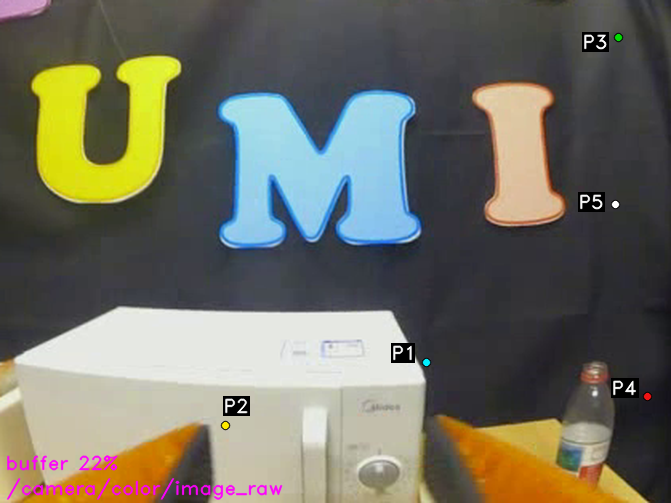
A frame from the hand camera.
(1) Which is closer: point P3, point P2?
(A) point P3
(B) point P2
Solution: (B)
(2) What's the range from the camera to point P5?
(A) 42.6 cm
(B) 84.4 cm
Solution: (B)
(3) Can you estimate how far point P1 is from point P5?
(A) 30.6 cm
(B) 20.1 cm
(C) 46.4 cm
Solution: (C)
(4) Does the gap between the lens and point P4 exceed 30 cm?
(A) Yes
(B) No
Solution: (A)
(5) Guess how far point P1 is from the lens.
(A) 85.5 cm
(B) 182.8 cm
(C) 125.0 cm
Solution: (A)
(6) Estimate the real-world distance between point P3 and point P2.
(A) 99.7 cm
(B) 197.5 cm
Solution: (A)
